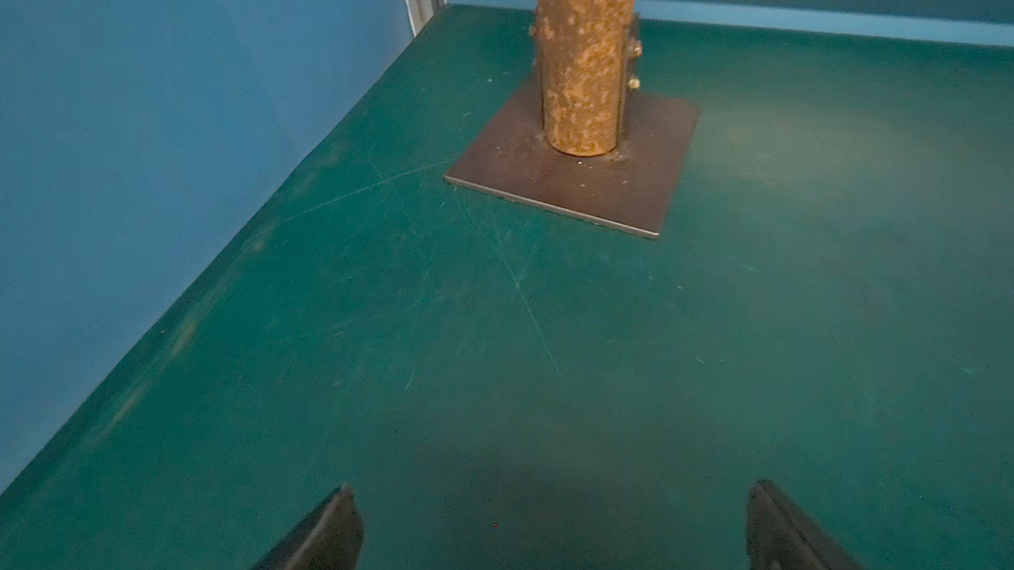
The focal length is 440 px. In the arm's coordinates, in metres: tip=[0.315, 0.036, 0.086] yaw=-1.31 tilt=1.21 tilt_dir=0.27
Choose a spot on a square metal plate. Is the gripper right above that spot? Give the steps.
Square metal plate: at (652, 170)
Going straight down, the gripper lands at: (556, 562)
Gap right in the picture ~ 0.065 m
Gap up in the picture ~ 0.196 m
Picture right, in the arm's axes = (cos(yaw), sin(yaw)) = (cos(-1.31), sin(-1.31)) = (0.258, -0.966)
Picture up, in the arm's axes = (-sin(yaw), cos(yaw)) = (0.966, 0.258)
Move = gap right * picture right + gap up * picture up = 0.065 * (0.258, -0.966) + 0.196 * (0.966, 0.258) = (0.206, -0.012) m
Goal = tip + move = (0.315, 0.036) + (0.206, -0.012) = (0.521, 0.024) m
Distance to move = sqrt(0.206**2 + (-0.012)**2) = 0.206 m
Lined up (within 0.02 m)? 0.206 >= 0.02, so no
